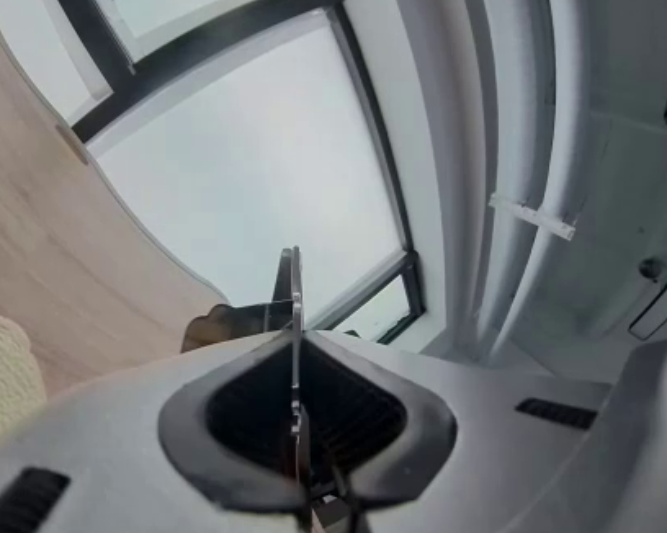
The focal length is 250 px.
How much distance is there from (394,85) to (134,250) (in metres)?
1.115

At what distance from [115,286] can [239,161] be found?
2.519 feet

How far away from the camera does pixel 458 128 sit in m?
1.015

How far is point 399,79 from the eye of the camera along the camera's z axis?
81.8cm

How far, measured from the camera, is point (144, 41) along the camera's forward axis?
0.465 meters

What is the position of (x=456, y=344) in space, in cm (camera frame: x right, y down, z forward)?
(158.1, 103.2, 312.1)

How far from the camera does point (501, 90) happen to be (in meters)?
0.716

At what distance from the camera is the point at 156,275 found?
1.561 ft

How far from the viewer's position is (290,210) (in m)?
1.184

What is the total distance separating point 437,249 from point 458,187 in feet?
1.436

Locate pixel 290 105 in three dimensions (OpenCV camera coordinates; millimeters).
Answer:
(-172, -681, 888)

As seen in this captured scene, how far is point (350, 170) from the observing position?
49.04 inches

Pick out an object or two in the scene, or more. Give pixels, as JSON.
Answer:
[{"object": "blade", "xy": [288, 300]}]

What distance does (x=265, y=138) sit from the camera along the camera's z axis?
91.7 centimetres

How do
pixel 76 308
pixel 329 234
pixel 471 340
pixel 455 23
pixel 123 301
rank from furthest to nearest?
pixel 471 340, pixel 329 234, pixel 455 23, pixel 123 301, pixel 76 308

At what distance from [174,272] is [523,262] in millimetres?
2155

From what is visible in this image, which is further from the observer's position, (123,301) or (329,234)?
(329,234)

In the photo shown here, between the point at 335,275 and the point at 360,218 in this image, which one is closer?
the point at 360,218
